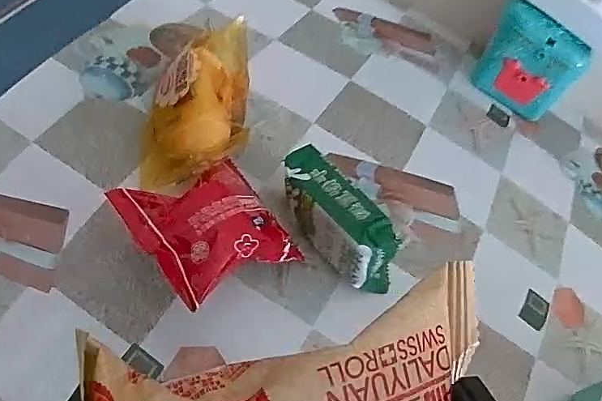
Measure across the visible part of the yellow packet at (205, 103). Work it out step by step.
Actual size: about 5.4 cm
Edges: (151, 102), (246, 105)
Size in pixels = sqrt((246 - 151)^2 + (105 - 102)^2) = 95 px
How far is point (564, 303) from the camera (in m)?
0.30
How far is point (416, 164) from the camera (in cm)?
32.7
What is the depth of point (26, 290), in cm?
23.4
